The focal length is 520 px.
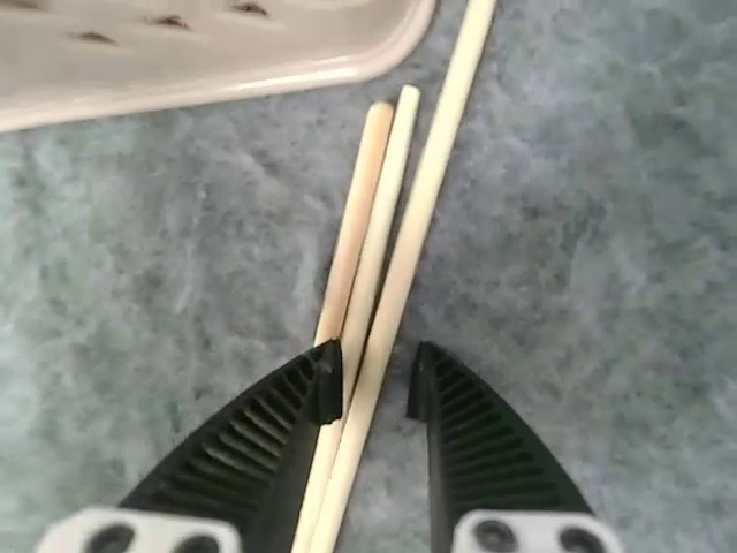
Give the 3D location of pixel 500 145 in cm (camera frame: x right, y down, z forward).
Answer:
(2.7, -2.9, 11.7)

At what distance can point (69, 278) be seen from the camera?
0.14 meters

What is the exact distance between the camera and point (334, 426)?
0.13 metres

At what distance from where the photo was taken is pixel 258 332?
0.435ft

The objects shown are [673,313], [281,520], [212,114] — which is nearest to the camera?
[281,520]

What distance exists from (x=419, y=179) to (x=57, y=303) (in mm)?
108

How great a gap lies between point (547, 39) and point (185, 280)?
0.10m

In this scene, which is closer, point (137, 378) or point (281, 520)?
point (281, 520)

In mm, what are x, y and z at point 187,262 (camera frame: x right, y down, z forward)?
(-50, -4, 136)

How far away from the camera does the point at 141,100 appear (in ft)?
0.43

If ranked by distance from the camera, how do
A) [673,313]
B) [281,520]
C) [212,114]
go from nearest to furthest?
[281,520] < [673,313] < [212,114]

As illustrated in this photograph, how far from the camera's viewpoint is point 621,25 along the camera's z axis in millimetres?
110

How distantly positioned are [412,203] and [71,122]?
0.321ft

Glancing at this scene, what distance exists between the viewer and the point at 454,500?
0.271 feet

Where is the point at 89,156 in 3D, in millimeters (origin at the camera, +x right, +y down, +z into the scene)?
(-79, -33, 141)

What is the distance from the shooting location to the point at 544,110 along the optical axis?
0.375ft

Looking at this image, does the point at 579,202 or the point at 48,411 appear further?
the point at 48,411

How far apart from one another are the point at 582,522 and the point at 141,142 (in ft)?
0.43

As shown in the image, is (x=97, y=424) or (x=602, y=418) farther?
(x=97, y=424)

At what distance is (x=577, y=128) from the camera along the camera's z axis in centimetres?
11.3

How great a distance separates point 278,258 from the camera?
0.427 feet

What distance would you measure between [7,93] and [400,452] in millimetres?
128

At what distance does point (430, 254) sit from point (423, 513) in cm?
6.3
